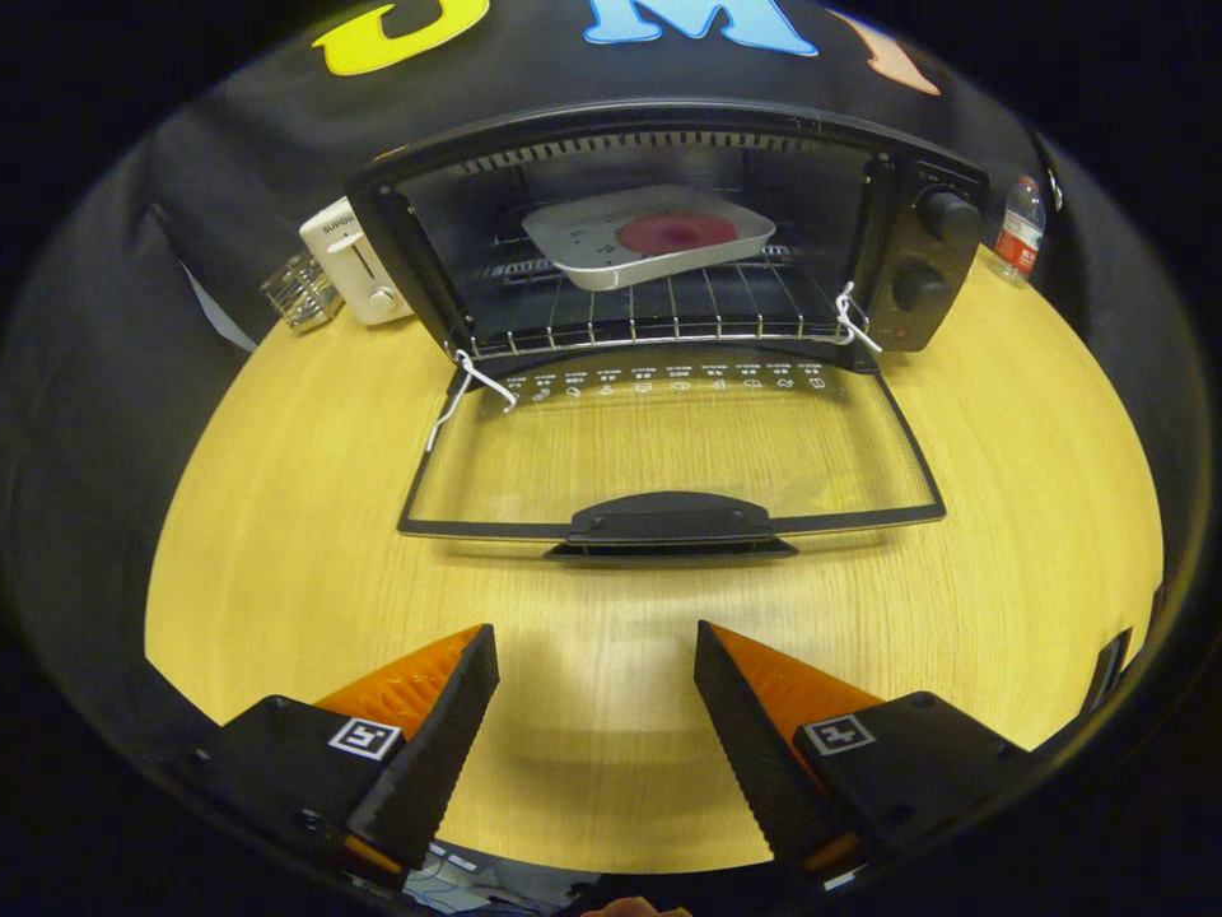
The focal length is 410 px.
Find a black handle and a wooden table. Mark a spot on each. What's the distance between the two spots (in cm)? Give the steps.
Black handle: pixel (671, 520), depth ≈ 15.6 cm
Wooden table: pixel (287, 535), depth ≈ 23.6 cm
Difference across the image ≈ 26.7 cm
Depth difference = 23.6 - 15.6 = 8.0 cm
Distance = √(difference across the image² + depth difference²) = √(26.7² + 8.0²) = 27.9 cm
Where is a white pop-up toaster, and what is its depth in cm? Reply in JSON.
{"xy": [357, 261], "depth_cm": 27.9}
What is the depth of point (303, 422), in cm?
32.0
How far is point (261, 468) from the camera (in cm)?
29.8
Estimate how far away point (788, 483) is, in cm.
19.6
